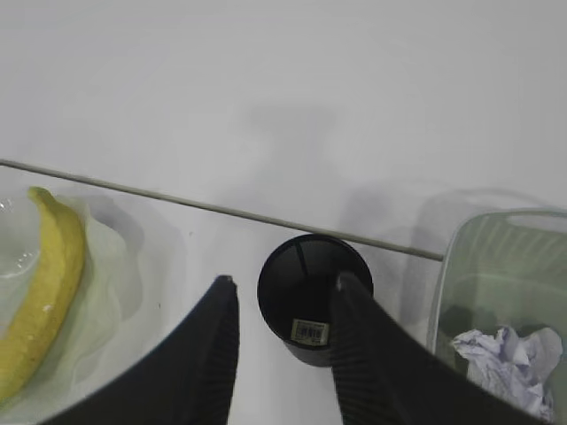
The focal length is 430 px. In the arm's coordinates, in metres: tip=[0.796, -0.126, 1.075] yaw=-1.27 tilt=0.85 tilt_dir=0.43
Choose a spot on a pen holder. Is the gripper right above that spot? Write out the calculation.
Pen holder: at (306, 305)
Where the gripper would land: (317, 346)
Offset right in the image: about -0.014 m
Offset up in the image: about 0.044 m
Image right, in the arm's axes = (cos(yaw), sin(yaw)) = (cos(-1.27), sin(-1.27)) = (0.296, -0.955)
Image up, in the arm's axes = (-sin(yaw), cos(yaw)) = (0.955, 0.296)
Move = offset right * image right + offset up * image up = -0.014 * (0.296, -0.955) + 0.044 * (0.955, 0.296) = (0.038, 0.026) m
New position = tip + move = (0.796, -0.126) + (0.038, 0.026) = (0.834, -0.100) m
Length of the move = sqrt(0.038^2 + 0.026^2) = 0.046 m
Lined up (within 0.02 m)? 0.046 >= 0.02, so no
